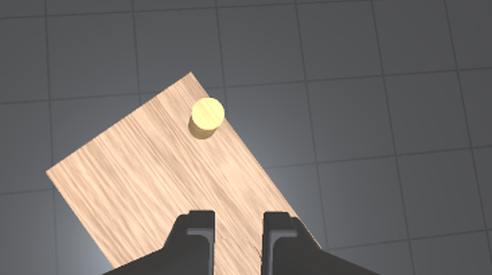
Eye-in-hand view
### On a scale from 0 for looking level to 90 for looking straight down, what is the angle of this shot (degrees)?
Roughly 79°

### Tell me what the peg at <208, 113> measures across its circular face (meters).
Roughly 0.018 meters

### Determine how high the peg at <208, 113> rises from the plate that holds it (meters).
Roughly 0.048 meters

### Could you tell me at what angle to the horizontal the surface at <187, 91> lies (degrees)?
Roughly 0°

